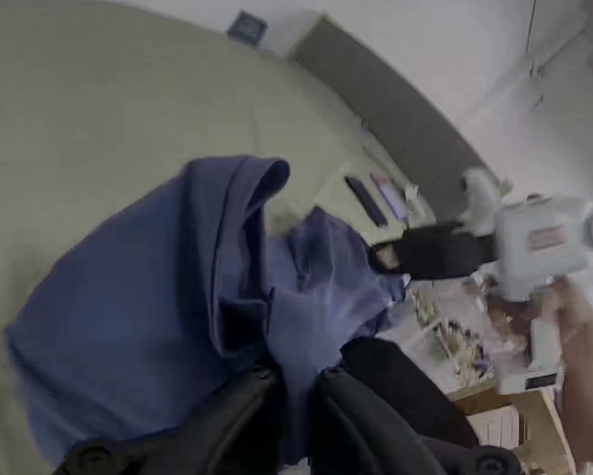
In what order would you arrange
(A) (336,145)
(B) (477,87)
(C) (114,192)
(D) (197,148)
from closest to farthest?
1. (C) (114,192)
2. (D) (197,148)
3. (A) (336,145)
4. (B) (477,87)

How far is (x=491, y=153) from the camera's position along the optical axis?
3.315 meters

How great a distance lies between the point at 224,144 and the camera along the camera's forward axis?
393 mm

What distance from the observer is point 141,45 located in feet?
1.388

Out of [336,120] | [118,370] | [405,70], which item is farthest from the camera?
[405,70]

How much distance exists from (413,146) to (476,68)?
2705mm

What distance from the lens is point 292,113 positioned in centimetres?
65.1

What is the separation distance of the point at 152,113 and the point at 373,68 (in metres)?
0.954

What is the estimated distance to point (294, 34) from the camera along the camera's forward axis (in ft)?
3.775

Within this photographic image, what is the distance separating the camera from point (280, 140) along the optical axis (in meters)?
0.523

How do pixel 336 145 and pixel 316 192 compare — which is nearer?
pixel 316 192

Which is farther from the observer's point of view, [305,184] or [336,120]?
[336,120]

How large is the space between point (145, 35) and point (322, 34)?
0.888 metres

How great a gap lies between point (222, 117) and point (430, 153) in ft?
2.487

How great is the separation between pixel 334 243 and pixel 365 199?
336 millimetres

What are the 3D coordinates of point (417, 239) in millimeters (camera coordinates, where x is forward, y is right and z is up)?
(231, 112, -2)

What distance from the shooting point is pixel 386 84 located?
0.916 metres

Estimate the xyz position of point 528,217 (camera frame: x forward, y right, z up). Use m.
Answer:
(0.163, 0.188, 0.018)

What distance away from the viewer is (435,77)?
2.119 m

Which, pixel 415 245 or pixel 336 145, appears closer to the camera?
pixel 415 245

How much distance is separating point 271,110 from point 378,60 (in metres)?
0.670

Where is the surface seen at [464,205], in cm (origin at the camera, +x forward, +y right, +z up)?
(82.3, 59.1, 11.5)

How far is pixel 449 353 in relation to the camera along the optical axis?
1.318m
